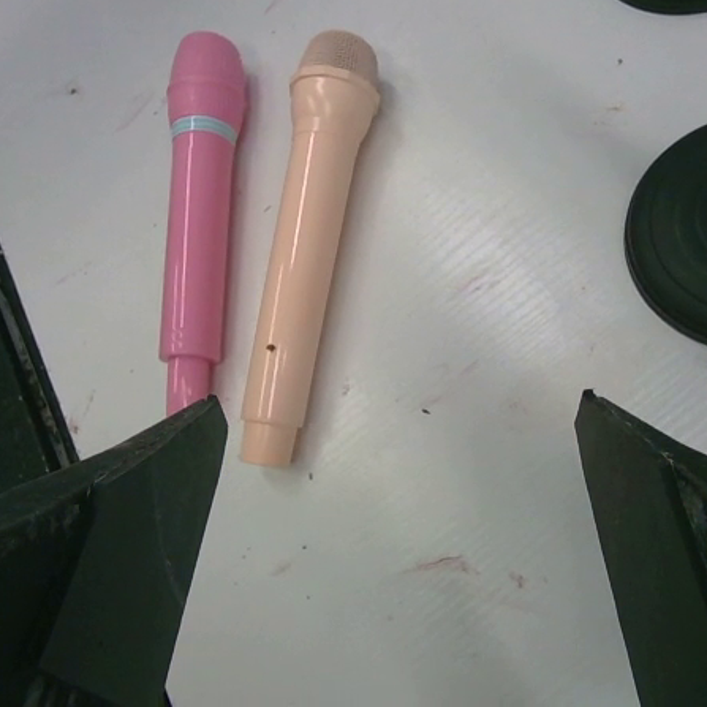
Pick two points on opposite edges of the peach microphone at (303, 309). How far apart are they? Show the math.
Real span: about 23.0 cm
Edges: (280, 465), (345, 31)
Apparent span = sqrt((345 - 280)^2 + (465 - 31)^2) = 439 px
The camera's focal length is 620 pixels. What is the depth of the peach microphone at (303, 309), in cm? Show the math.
Distance = focal length * real span / apparent span = 620 * 23.0 / 439 = 32.5 cm
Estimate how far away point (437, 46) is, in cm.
36.2
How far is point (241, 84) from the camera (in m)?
0.379
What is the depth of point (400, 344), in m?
0.318
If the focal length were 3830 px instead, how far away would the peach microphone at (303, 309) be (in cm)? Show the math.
Distance = focal length * real span / apparent span = 3830 * 23.0 / 439 = 200.7 cm
